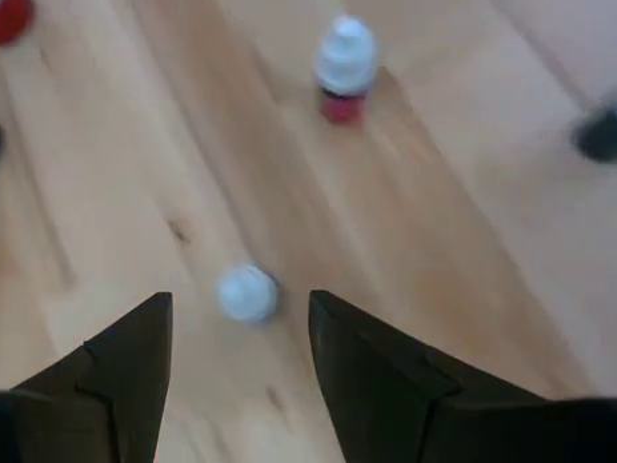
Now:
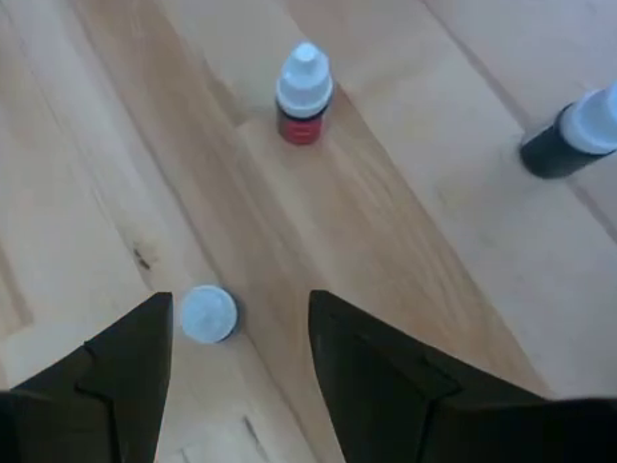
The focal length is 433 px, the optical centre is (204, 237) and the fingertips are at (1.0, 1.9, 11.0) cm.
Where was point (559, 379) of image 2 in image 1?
[599, 366]
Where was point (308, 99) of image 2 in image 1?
[350, 76]
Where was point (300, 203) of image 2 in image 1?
[338, 183]
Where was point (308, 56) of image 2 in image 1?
[352, 33]
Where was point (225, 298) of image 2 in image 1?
[262, 277]
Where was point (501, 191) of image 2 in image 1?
[551, 175]
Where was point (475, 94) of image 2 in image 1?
[529, 75]
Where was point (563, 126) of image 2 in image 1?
out of view
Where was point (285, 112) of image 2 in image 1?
[326, 90]
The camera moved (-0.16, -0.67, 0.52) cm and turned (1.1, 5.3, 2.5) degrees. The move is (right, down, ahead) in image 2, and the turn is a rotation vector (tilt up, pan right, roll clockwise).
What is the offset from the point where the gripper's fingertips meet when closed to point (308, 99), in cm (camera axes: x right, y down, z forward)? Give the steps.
In image 1: (350, 76)
Lens distortion: small
Without the rotation = (350, 76) rotated by (-1.1, -5.3, -2.5) degrees = (299, 84)
Disparity in y = 84 - 99 = -15 px
Pixels from centre = 84 - 237 = -153 px
Depth = (focal length × move down - pixels from centre × move ahead) / disparity = (433 × (-0.67) - (-153) × 0.52) / (-15) = (-290.11 - (-79.56)) / (-15) = -210.55 / (-15) = 14.0 cm
Right of the camera = (x - centre x) × depth / focal length = (308 - 204) × 14.0 / 433 = 3.4 cm
Down from the camera = (y - centre y) × depth / focal length = (99 - 237) × 14.0 / 433 = -4.5 cm
Offset = (right, down, depth) - fingertips = (3.4, -4.5, 14.0) - (1.0, 1.9, 11.0) = (2.4, -6.4, 3.0) cm
Between the fingers? no
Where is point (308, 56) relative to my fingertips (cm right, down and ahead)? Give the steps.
In image 1: (352, 33)
Lens distortion: small, but the shift is too small to rely on once the turn is undone
Depth ≈ 12.5 cm
Right of the camera = (x - centre x) × depth / focal length = (308 - 204) × 12.5 / 433 = 3.0 cm
Down from the camera = (y - centre y) × depth / focal length = (56 - 237) × 12.5 / 433 = -5.2 cm
Offset = (right, down, depth) - fingertips = (3.0, -5.2, 12.5) - (1.0, 1.9, 11.0) = (2.0, -7.1, 1.5) cm
Between the fingers? no
